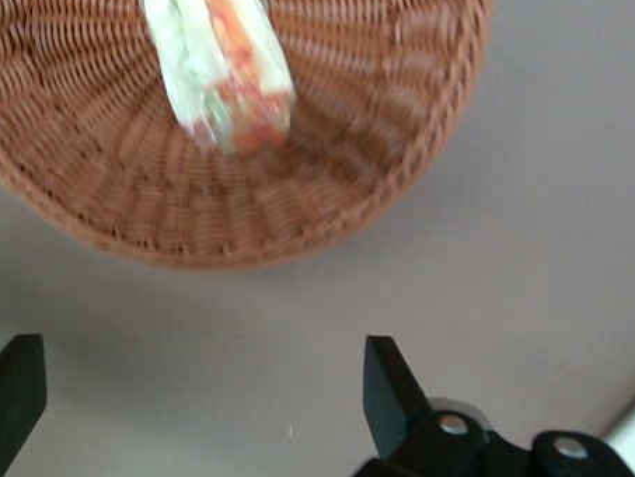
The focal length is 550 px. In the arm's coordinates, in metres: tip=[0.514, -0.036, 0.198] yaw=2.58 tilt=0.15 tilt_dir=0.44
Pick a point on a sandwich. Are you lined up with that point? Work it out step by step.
Sandwich: pixel (210, 21)
Going straight down, the gripper lands at: (251, 168)
Gap right in the picture ≈ -0.009 m
Gap up in the picture ≈ 0.091 m
Picture right, in the arm's axes = (cos(yaw), sin(yaw)) = (cos(2.58), sin(2.58)) = (-0.846, 0.533)
Picture up, in the arm's axes = (-sin(yaw), cos(yaw)) = (-0.533, -0.846)
Move = gap right * picture right + gap up * picture up = -0.009 * (-0.846, 0.533) + 0.091 * (-0.533, -0.846) = (-0.041, -0.082) m
Goal = tip + move = (0.514, -0.036) + (-0.041, -0.082) = (0.473, -0.118) m
Length of the move = sqrt((-0.041)^2 + (-0.082)^2) = 0.092 m
Lined up (within 0.02 m)? 0.092 >= 0.02, so no
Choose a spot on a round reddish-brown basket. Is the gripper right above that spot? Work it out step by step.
Round reddish-brown basket: pixel (76, 191)
Going straight down, the gripper lands at: (251, 168)
Gap right in the picture ≈ -0.102 m
Gap up in the picture ≈ -0.006 m
Picture right, in the arm's axes = (cos(yaw), sin(yaw)) = (cos(2.58), sin(2.58)) = (-0.846, 0.533)
Picture up, in the arm's axes = (-sin(yaw), cos(yaw)) = (-0.533, -0.846)
Move = gap right * picture right + gap up * picture up = -0.102 * (-0.846, 0.533) + (-0.006) * (-0.533, -0.846) = (0.089, -0.049) m
Goal = tip + move = (0.514, -0.036) + (0.089, -0.049) = (0.603, -0.085) m
Length of the move = sqrt(0.089^2 + (-0.049)^2) = 0.102 m
Lined up (within 0.02 m)? 0.102 >= 0.02, so no
